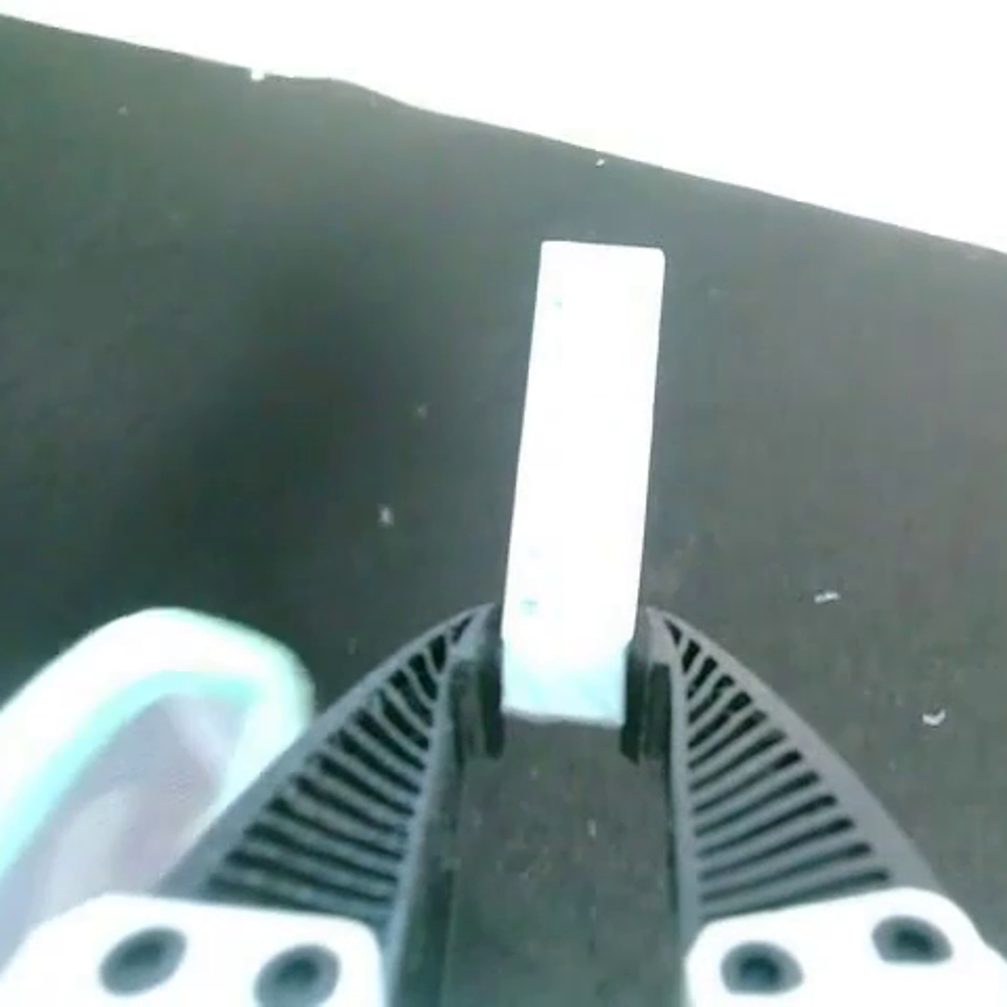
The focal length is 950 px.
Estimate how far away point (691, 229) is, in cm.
46.3
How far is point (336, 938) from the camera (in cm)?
7.3
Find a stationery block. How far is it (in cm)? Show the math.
Pixel: (586, 464)
Endpoints: (559, 718), (606, 246)
Size in the image = sqrt((606 - 559)**2 + (718 - 246)**2) = 474 px
Physical size ~ 7.1 cm
Depth = focal length * physical size / size in the image = 950 * 7.1 / 474 = 14.2 cm
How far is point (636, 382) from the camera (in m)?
0.140
